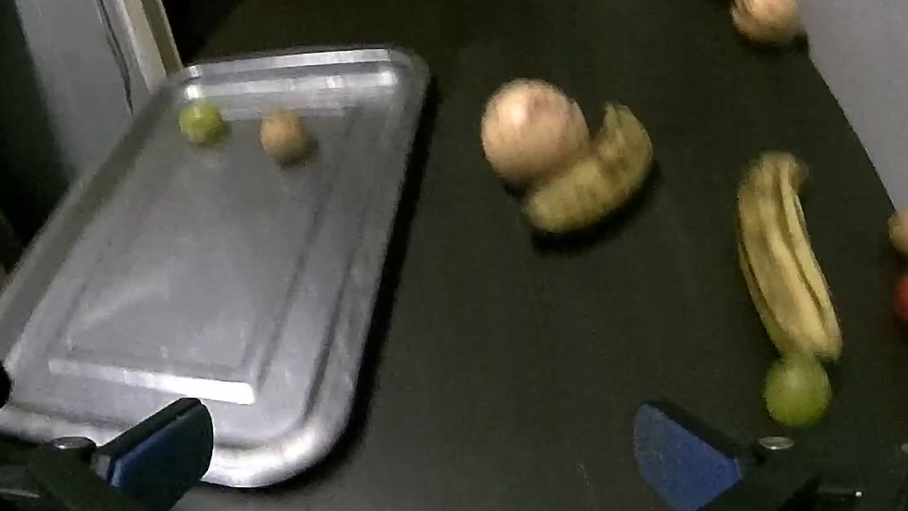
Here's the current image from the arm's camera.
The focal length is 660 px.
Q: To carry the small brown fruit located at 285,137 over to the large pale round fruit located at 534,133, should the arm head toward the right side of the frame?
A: yes
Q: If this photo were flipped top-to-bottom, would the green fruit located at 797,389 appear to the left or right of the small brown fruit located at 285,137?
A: right
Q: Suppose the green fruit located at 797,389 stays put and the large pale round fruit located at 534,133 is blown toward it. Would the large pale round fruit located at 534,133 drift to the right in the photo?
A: yes
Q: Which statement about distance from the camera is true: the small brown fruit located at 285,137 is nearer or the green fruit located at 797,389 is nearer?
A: the green fruit is nearer
